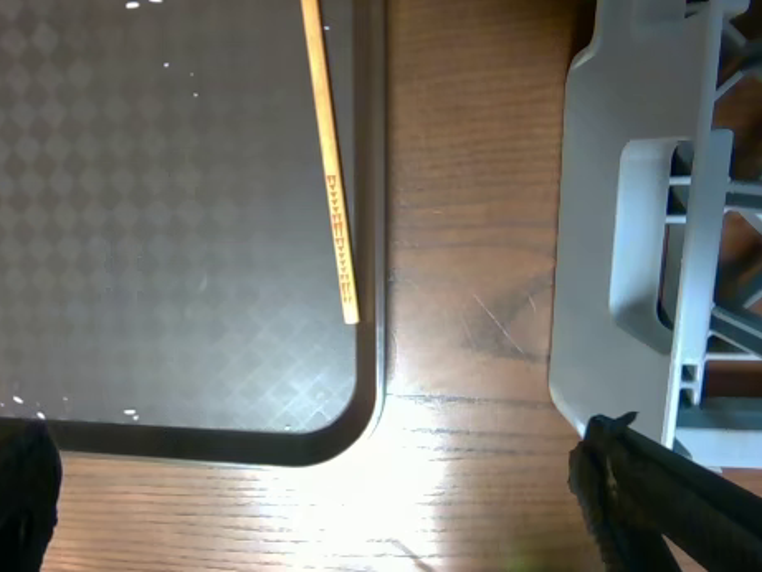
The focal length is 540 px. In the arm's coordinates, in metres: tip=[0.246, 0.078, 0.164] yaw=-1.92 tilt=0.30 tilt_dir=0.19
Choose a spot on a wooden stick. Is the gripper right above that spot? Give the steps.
Wooden stick: at (351, 316)
Where the gripper would land: (365, 283)
Offset right in the image ≈ -0.006 m
Offset up in the image ≈ -0.017 m
Image right, in the arm's axes = (cos(yaw), sin(yaw)) = (cos(-1.92), sin(-1.92)) = (-0.342, -0.940)
Image up, in the arm's axes = (-sin(yaw), cos(yaw)) = (0.940, -0.342)
Move = offset right * image right + offset up * image up = -0.006 * (-0.342, -0.940) + (-0.017) * (0.940, -0.342) = (-0.014, 0.011) m
Target = tip + move = (0.246, 0.078) + (-0.014, 0.011) = (0.232, 0.089) m
Distance to move = sqrt((-0.014)^2 + 0.011^2) = 0.018 m
Lined up (within 0.02 m)? 0.018 < 0.02, so yes
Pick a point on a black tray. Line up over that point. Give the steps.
Black tray: at (68, 118)
Where the gripper would land: (365, 283)
Offset right in the image ≈ -0.152 m
Offset up in the image ≈ 0.081 m
Image right, in the arm's axes = (cos(yaw), sin(yaw)) = (cos(-1.92), sin(-1.92)) = (-0.342, -0.940)
Image up, in the arm's axes = (-sin(yaw), cos(yaw)) = (0.940, -0.342)
Move = offset right * image right + offset up * image up = -0.152 * (-0.342, -0.940) + 0.081 * (0.940, -0.342) = (0.128, 0.115) m
Target = tip + move = (0.246, 0.078) + (0.128, 0.115) = (0.374, 0.193) m
Distance to move = sqrt(0.128^2 + 0.115^2) = 0.172 m
Lined up to begin with (within 0.02 m)? 0.172 >= 0.02, so no
